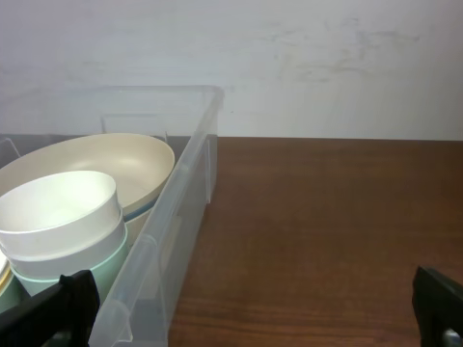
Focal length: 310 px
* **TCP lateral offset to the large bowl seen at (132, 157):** 6.3 inches left.
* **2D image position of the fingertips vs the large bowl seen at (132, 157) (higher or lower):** Lower.
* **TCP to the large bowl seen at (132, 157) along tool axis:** 12.8 inches.
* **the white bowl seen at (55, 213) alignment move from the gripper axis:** 6.4 inches left, then 2.8 inches down.
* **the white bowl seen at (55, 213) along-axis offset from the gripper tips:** 6.0 inches.
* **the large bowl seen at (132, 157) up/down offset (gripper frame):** 3.5 inches down.
